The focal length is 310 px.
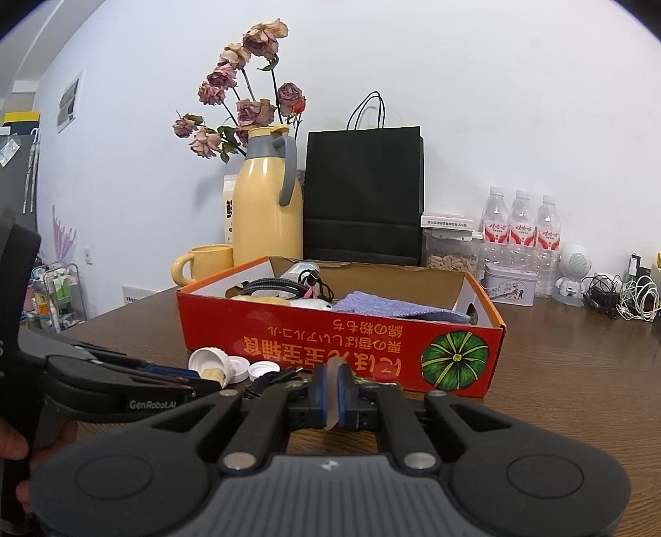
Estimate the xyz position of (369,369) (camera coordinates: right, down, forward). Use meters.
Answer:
(0.034, 0.063, 0.266)

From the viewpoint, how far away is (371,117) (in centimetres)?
64.0

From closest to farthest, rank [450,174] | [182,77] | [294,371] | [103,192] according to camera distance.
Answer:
[294,371], [450,174], [182,77], [103,192]

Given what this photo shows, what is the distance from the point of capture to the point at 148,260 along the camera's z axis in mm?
1053

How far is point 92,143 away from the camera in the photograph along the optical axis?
3.461 feet

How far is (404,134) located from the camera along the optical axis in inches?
20.61

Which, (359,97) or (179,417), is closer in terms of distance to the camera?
(179,417)

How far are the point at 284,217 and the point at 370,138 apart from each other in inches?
9.69

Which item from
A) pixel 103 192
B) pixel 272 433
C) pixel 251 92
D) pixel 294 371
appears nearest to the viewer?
pixel 272 433

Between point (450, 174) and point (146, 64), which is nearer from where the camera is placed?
point (450, 174)

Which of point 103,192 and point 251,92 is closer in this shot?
point 251,92

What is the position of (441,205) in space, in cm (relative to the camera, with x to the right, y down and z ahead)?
(25.0, -20.9, 64.6)

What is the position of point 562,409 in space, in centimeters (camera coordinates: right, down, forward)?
(21.7, 10.4, 21.3)

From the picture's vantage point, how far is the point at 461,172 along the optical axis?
60.6 cm

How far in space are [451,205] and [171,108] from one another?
985 mm

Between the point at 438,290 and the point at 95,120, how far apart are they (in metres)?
1.73

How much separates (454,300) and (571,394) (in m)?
0.24

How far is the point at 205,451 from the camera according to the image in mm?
61

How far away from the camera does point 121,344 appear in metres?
0.33

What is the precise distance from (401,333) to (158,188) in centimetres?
106.9

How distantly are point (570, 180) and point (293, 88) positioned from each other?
64.4cm

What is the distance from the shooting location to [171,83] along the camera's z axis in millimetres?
809

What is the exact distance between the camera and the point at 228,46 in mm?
478
